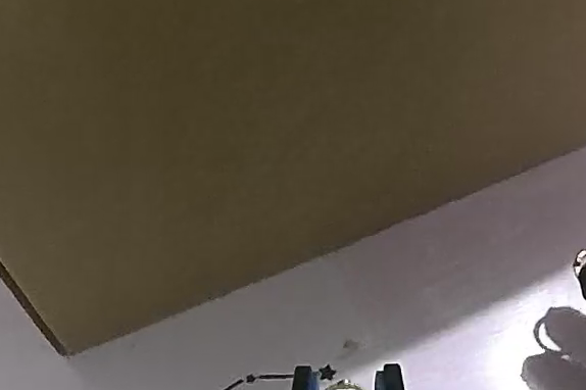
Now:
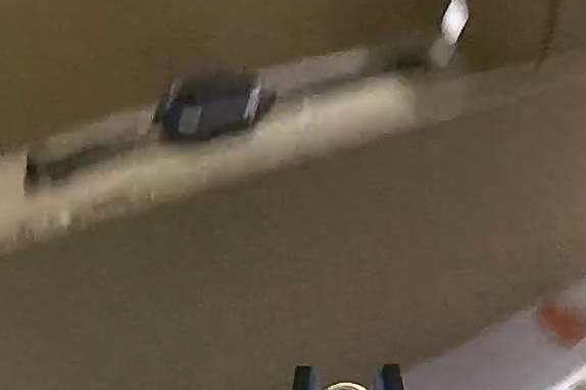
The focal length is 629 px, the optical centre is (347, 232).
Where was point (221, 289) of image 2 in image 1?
[347, 0]
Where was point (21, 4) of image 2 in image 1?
out of view
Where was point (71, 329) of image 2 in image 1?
[149, 34]
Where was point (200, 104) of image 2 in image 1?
out of view
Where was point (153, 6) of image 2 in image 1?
out of view
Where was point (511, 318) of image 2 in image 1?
out of view
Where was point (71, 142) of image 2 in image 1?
out of view
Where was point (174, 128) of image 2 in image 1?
out of view
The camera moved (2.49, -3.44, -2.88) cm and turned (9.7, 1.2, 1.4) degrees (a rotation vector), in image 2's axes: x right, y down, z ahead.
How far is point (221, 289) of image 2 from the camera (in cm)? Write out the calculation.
In image 1: (347, 0)
Lens distortion: too large to triangulate
Depth: about 13.6 cm
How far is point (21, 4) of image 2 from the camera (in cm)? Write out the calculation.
In image 1: out of view, so can't triangulate
Depth: about 25.7 cm
